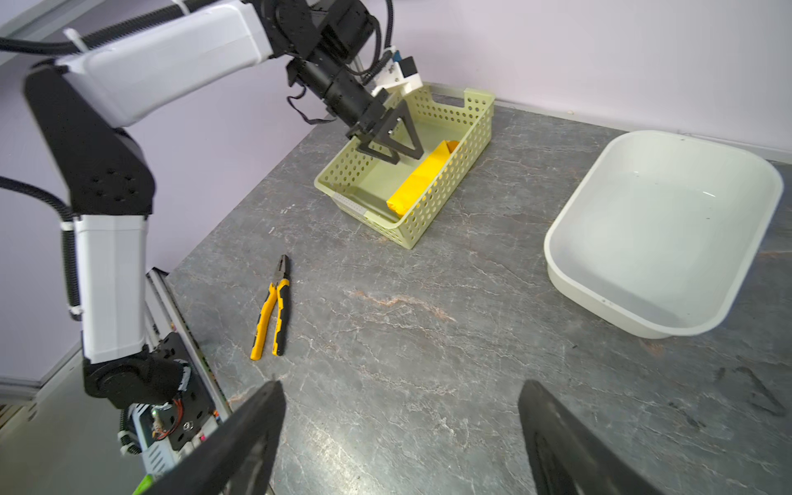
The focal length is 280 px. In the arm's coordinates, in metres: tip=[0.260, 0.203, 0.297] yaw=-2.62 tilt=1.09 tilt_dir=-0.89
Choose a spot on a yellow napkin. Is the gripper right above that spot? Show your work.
Yellow napkin: pixel (427, 170)
Spot straight below the gripper: (471, 426)
Offset right in the image ≈ -0.018 m
Offset up in the image ≈ 0.366 m
Image right, in the arm's axes = (cos(yaw), sin(yaw)) = (cos(-2.62), sin(-2.62)) = (-0.867, -0.498)
Image up, in the arm's axes = (-sin(yaw), cos(yaw)) = (0.498, -0.867)
Move = offset right * image right + offset up * image up = -0.018 * (-0.867, -0.498) + 0.366 * (0.498, -0.867) = (0.198, -0.308) m
New position = tip + move = (0.260, 0.203) + (0.198, -0.308) = (0.458, -0.105) m
Length of the move = sqrt(0.198^2 + (-0.308)^2) = 0.366 m
Lined up (within 0.02 m)? 0.366 >= 0.02, so no
